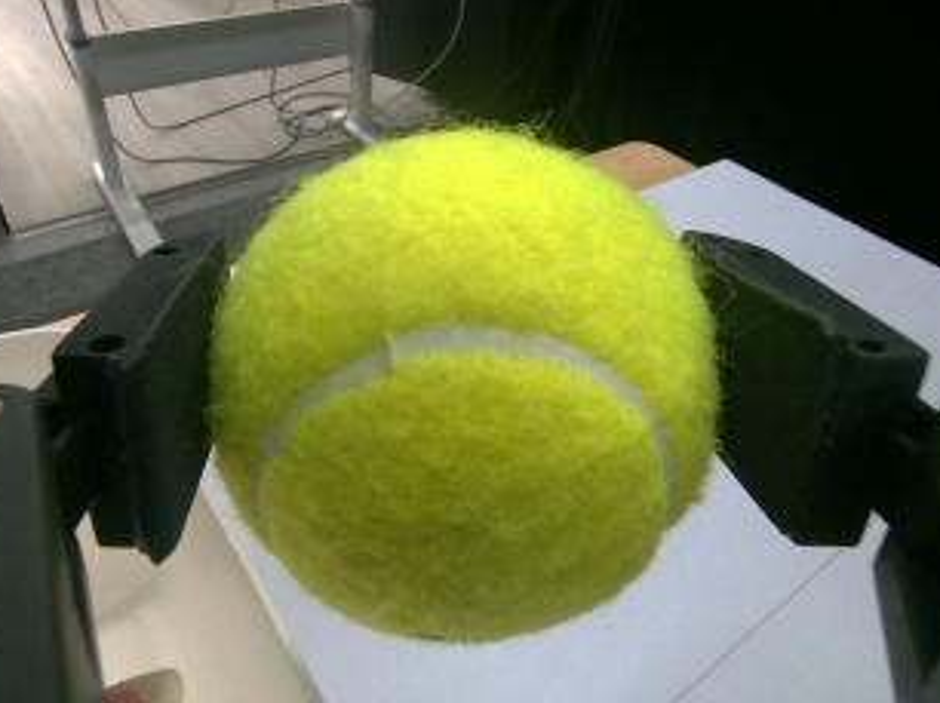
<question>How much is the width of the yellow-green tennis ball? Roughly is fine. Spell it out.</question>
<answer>Seven centimetres.</answer>
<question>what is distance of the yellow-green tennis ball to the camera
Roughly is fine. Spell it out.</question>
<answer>Seven centimetres.</answer>
